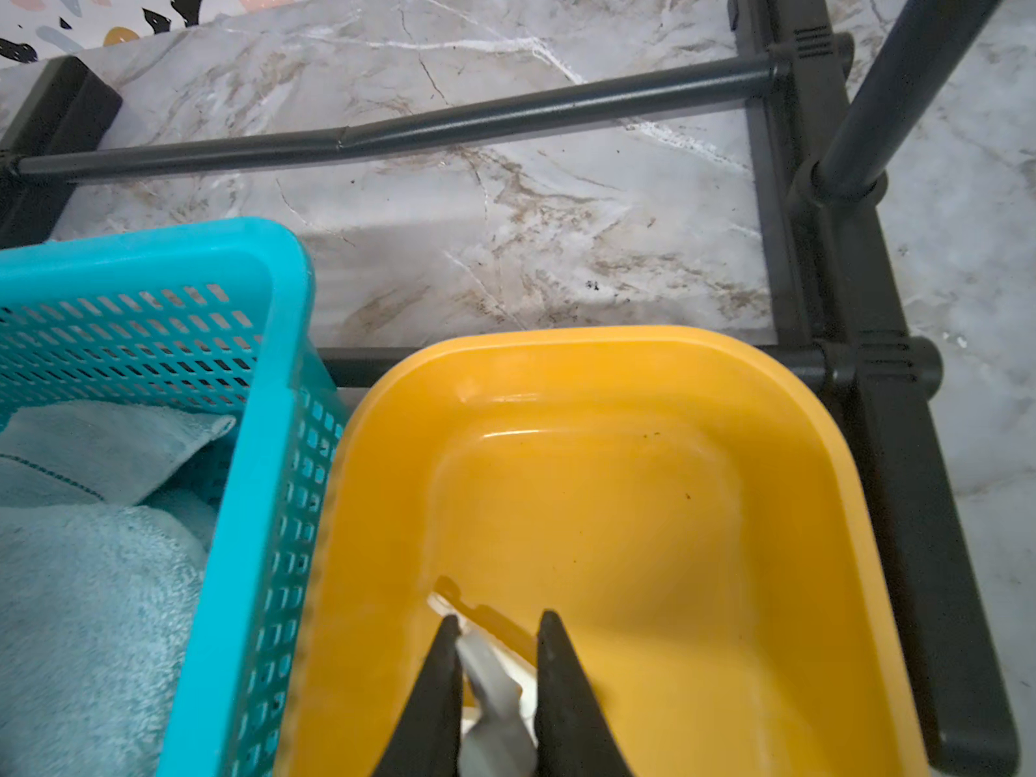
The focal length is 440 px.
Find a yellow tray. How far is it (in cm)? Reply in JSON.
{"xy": [612, 476], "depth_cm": 19.2}
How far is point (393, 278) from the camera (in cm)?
26.4
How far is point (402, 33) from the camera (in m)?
0.35
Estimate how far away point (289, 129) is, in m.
0.34
